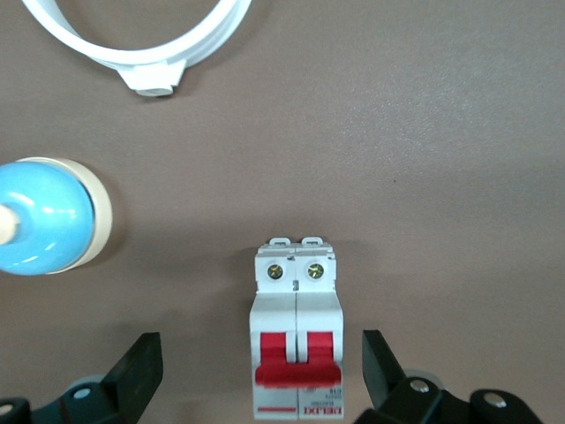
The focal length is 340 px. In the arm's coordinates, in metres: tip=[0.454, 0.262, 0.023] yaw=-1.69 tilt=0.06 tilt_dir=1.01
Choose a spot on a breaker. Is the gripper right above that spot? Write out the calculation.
Breaker: pixel (296, 330)
Going straight down, the gripper lands at: (262, 337)
Offset right in the image ≈ 0.017 m
Offset up in the image ≈ 0.019 m
Image right, in the arm's axes = (cos(yaw), sin(yaw)) = (cos(-1.69), sin(-1.69)) = (-0.119, -0.993)
Image up, in the arm's axes = (-sin(yaw), cos(yaw)) = (0.993, -0.119)
Move = offset right × image right + offset up × image up = 0.017 × (-0.119, -0.993) + 0.019 × (0.993, -0.119) = (0.017, -0.019) m
Target = tip + move = (0.454, 0.262) + (0.017, -0.019) = (0.471, 0.243) m
Length of the move = √(0.017² + (-0.019)²) = 0.025 m
Lined up (within 0.02 m)? 0.025 ≥ 0.02, so no
